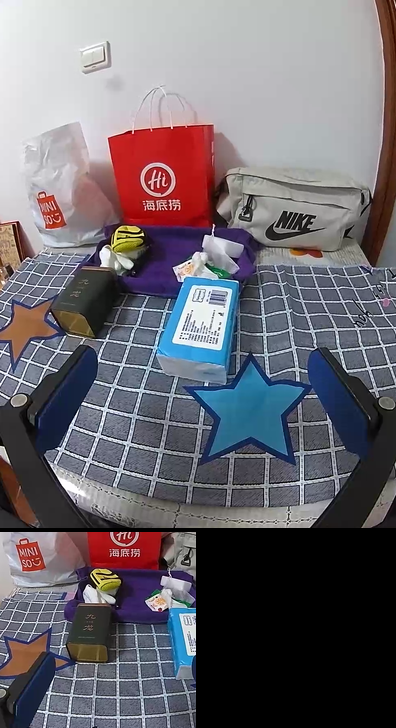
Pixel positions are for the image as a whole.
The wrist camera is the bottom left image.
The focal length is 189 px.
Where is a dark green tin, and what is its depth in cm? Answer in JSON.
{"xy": [90, 634], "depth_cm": 35.0}
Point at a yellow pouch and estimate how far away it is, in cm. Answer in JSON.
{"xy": [105, 579], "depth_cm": 48.6}
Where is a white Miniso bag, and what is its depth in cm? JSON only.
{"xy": [35, 540], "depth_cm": 45.0}
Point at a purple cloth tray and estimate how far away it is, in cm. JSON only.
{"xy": [139, 589], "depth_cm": 56.7}
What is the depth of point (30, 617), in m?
0.468
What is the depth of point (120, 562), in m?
0.597
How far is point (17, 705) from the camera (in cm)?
6.3
